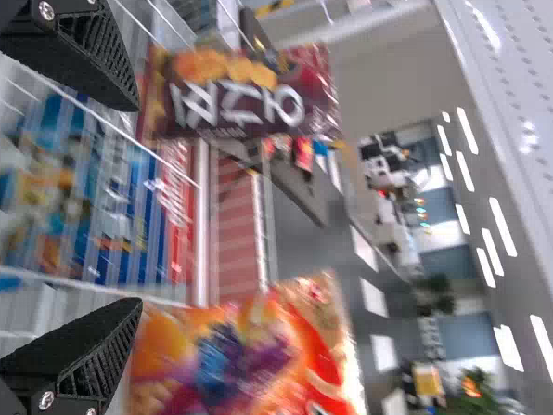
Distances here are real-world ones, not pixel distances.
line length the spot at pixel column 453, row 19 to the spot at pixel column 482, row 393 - 768.7 centimetres
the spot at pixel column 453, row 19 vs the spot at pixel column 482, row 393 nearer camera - the spot at pixel column 453, row 19
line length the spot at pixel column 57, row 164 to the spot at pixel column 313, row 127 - 30.3 centimetres
